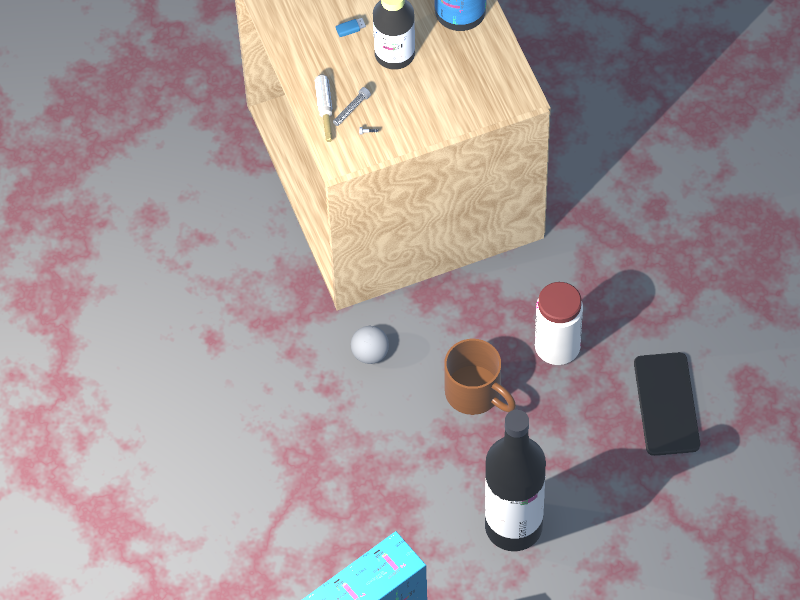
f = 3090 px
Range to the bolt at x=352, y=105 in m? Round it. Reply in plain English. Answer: It's about 4.0 m away.
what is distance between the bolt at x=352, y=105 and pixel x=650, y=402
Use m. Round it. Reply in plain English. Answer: About 0.6 m.
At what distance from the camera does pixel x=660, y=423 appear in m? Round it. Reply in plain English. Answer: Pixel x=660, y=423 sits about 4.1 m away.
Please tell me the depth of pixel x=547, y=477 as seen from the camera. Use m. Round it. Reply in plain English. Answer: That's 4.1 m.
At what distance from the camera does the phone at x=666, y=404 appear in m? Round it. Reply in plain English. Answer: Maybe 4.1 m.
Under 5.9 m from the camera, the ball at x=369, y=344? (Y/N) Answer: Y
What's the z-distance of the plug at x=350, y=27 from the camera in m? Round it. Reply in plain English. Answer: Its depth is about 4.0 m.
